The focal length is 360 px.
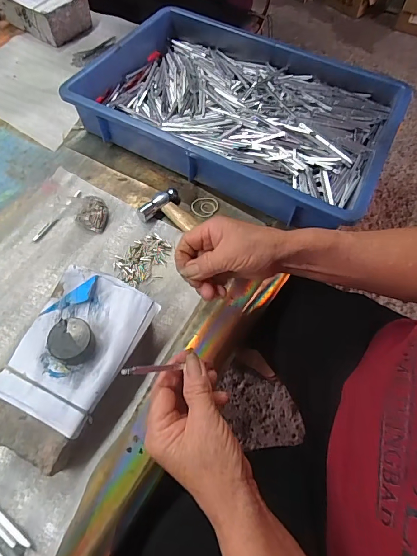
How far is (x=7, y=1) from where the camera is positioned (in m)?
0.573

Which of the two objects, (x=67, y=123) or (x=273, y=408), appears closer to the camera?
(x=67, y=123)

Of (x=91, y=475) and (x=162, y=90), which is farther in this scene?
(x=162, y=90)

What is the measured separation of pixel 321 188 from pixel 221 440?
12.60 inches

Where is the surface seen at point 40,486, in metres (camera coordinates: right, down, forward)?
(-0.144, 0.173, 0.334)

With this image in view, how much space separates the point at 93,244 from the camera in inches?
17.29

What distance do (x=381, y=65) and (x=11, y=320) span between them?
160.3cm

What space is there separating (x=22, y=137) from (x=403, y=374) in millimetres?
552

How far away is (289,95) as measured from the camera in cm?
50.6

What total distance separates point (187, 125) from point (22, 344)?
1.136 ft

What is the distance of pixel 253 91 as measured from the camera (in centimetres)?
51.1

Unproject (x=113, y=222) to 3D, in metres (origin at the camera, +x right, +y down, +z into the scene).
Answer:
(-0.124, -0.076, 0.456)

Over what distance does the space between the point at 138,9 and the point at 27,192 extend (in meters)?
0.617

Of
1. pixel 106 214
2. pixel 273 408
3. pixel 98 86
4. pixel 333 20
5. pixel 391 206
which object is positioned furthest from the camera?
pixel 333 20

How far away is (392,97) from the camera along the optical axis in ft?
1.632

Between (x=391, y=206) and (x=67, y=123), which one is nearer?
(x=67, y=123)

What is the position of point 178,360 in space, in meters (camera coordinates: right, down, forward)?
(-0.026, 0.066, 0.313)

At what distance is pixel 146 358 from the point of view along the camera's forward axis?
38.5cm

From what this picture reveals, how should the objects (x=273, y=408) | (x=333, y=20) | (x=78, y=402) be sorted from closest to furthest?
(x=78, y=402), (x=273, y=408), (x=333, y=20)

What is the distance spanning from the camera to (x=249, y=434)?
858mm

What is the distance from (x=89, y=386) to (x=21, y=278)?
16.2 cm

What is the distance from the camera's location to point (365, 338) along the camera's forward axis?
49.2 cm

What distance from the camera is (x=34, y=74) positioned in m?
0.569
